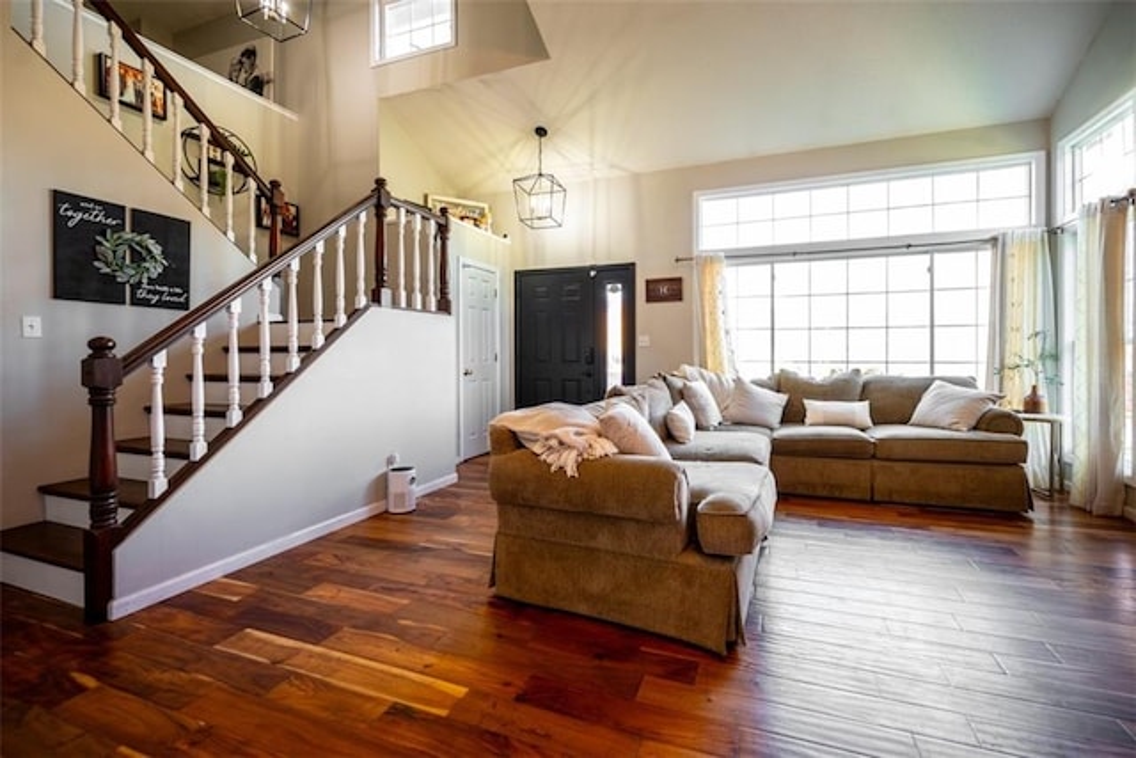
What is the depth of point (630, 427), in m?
2.320
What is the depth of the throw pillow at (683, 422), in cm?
367.0
